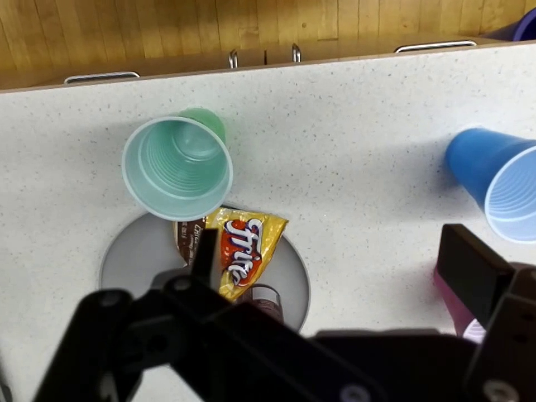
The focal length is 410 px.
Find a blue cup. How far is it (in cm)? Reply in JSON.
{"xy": [529, 177], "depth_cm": 40.0}
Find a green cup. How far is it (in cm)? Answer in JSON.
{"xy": [176, 163], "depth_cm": 42.7}
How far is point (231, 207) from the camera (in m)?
0.464
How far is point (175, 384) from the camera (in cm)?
59.7
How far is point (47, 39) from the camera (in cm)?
123.2
